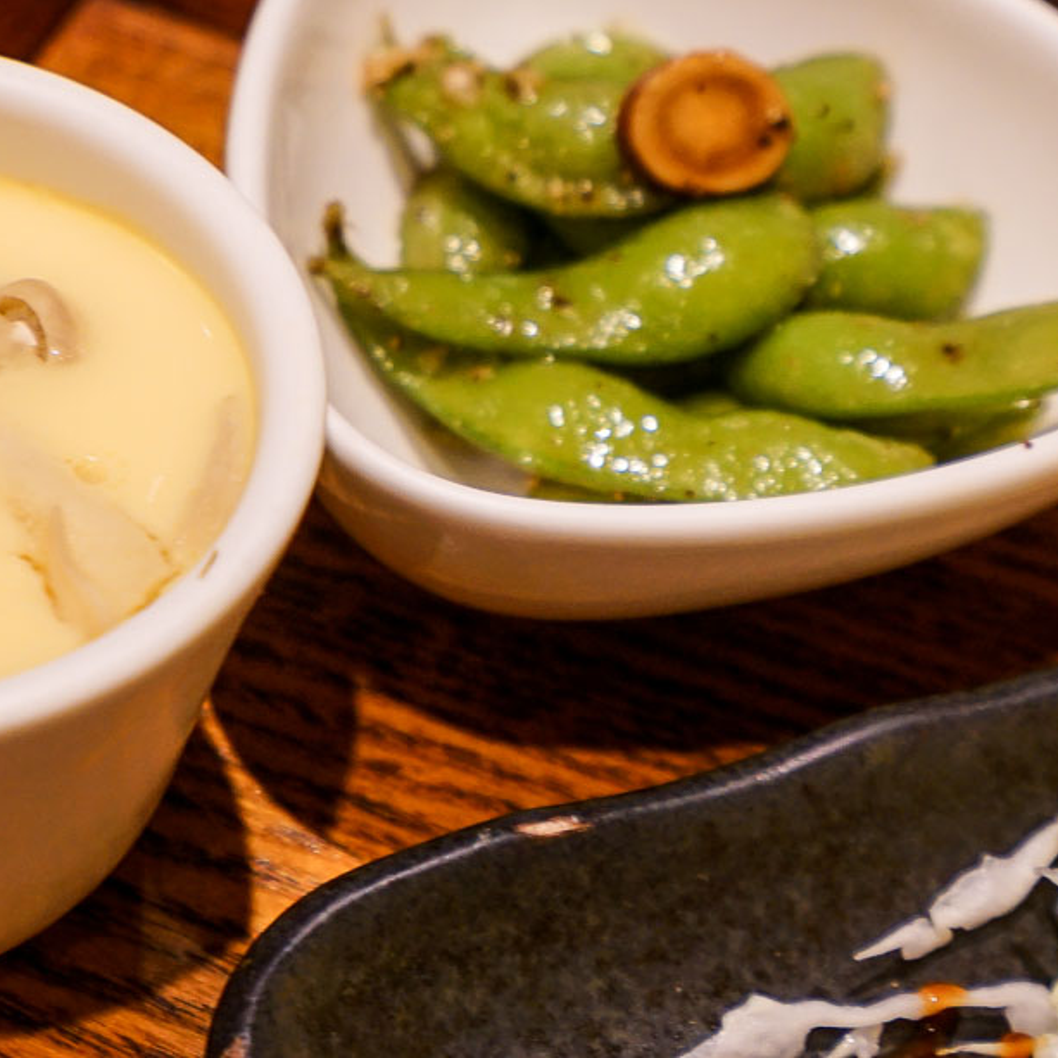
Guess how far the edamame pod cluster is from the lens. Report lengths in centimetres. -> 24.1 centimetres
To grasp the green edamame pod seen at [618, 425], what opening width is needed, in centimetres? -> 1.1 centimetres
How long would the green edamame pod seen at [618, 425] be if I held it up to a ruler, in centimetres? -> 5.8 centimetres
